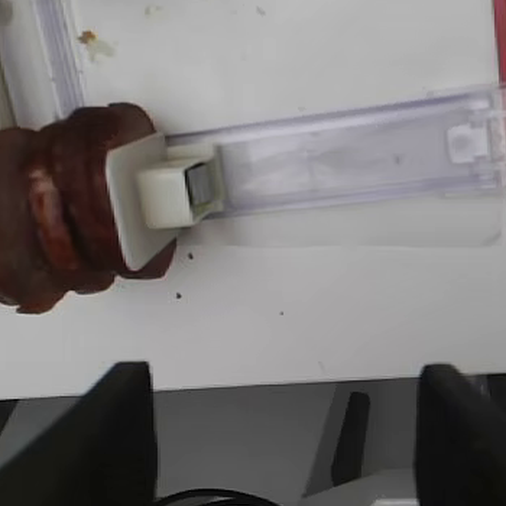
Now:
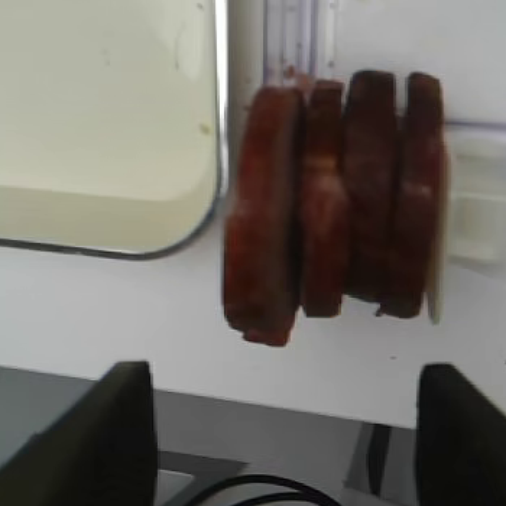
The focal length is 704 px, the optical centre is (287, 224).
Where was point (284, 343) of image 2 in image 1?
[48, 308]
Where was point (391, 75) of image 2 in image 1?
[97, 108]
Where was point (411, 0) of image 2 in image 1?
[131, 56]
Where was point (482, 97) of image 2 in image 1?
[199, 114]
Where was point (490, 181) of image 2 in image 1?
[173, 166]
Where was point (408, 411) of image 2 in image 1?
[224, 372]
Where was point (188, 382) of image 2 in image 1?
[57, 384]
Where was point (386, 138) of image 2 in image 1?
[79, 148]
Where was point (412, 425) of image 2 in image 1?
[231, 384]
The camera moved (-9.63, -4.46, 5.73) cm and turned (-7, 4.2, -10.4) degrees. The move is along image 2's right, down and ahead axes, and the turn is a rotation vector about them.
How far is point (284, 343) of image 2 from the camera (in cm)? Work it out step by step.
Match in image 1: (48, 308)
Lens distortion: small
Without the rotation = (48, 308) rotated by (7, -4.2, 10.4) degrees = (-14, 173)
Disparity in x = -14 - 284 = -298 px
Pixels from centre = -14 - 287 = -301 px
Depth = (focal length * move right - pixels from centre * move ahead) / disparity = (704 * (-9.63) - (-301) * 5.73) / (-298) = (-6779.52 - (-1724.73)) / (-298) = -5054.79 / (-298) = 17.0 cm
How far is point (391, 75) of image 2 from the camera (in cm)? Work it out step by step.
Match in image 1: (97, 108)
Lens distortion: small
Without the rotation = (97, 108) rotated by (7, -4.2, 10.4) degrees = (67, -25)
Disparity in x = 67 - 391 = -324 px
Pixels from centre = 67 - 287 = -220 px
Depth = (focal length * move right - pixels from centre * move ahead) / disparity = (704 * (-9.63) - (-220) * 5.73) / (-324) = (-6779.52 - (-1260.6)) / (-324) = -5518.92 / (-324) = 17.0 cm
